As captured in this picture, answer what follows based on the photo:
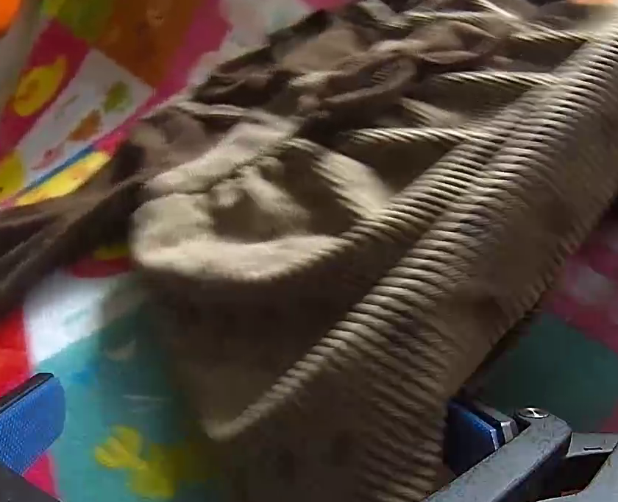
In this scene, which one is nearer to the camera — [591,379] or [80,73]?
[591,379]

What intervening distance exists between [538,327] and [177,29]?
1.826 feet

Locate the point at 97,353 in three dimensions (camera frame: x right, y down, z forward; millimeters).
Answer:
(-100, 50, 247)

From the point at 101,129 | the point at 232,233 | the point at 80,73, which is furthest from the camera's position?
the point at 80,73

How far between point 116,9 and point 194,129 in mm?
417

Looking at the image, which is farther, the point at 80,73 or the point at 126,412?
the point at 80,73

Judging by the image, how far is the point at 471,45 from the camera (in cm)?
30.6

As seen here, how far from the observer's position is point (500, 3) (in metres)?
0.337

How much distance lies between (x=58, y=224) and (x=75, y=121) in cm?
40.5

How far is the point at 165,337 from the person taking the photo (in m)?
0.228

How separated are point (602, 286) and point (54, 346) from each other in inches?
10.11

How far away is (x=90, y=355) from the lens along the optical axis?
0.247m

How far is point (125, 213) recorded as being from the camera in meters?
0.325

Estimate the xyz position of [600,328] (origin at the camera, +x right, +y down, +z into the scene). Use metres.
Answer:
(0.103, 0.027, 0.172)

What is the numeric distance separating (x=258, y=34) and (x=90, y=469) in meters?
0.473

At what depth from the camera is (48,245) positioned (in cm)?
30.8

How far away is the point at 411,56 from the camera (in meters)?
0.300

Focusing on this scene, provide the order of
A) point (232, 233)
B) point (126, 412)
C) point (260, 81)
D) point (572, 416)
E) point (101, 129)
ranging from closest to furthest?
point (572, 416)
point (126, 412)
point (232, 233)
point (260, 81)
point (101, 129)

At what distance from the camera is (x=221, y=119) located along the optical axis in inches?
15.13

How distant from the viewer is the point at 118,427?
0.207m

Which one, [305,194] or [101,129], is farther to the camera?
[101,129]

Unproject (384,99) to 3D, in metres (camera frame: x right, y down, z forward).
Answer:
(0.041, -0.080, 0.283)

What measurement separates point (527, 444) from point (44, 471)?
0.636 feet
